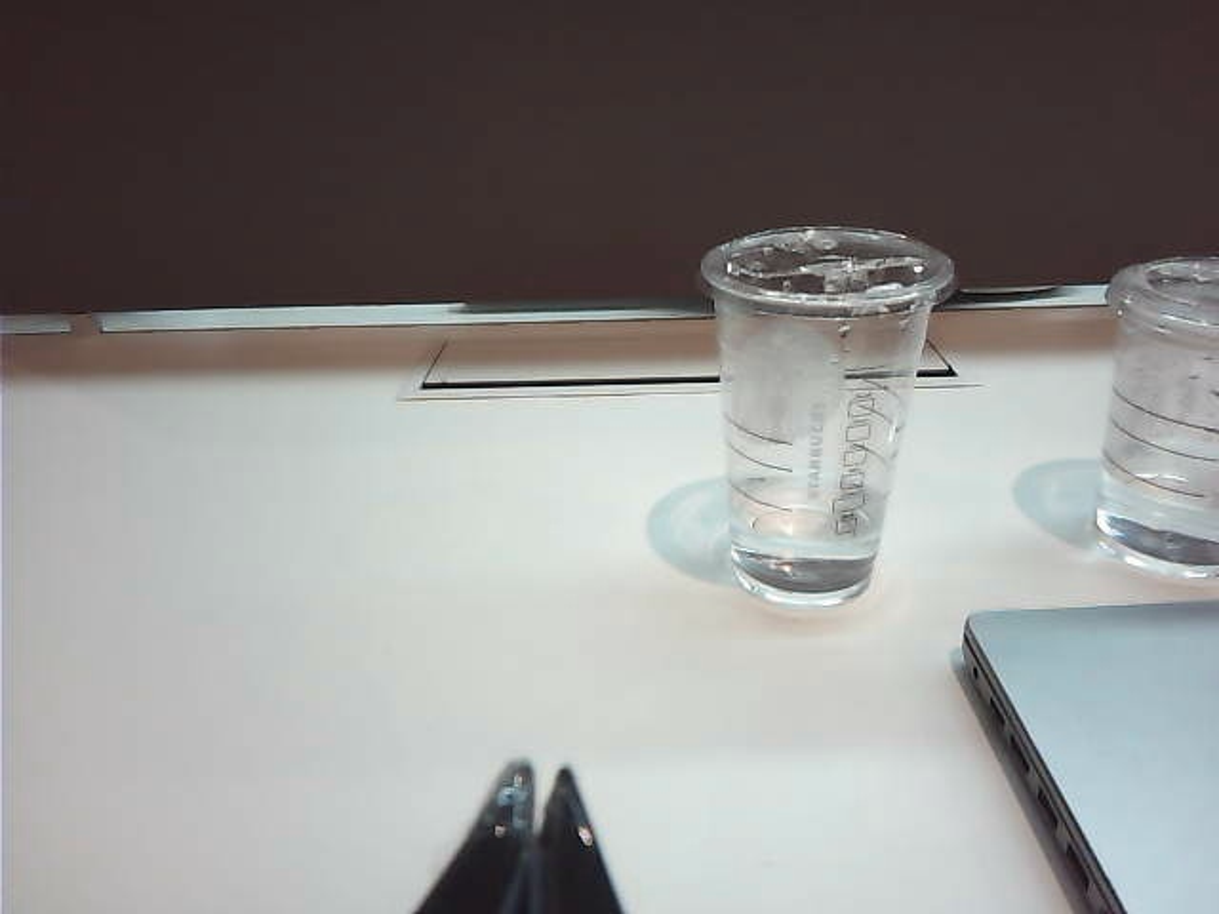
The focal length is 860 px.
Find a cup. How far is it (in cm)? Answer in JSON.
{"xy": [823, 309], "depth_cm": 30.3}
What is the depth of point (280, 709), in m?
0.333
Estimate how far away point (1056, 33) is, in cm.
58.6
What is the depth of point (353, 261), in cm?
69.3
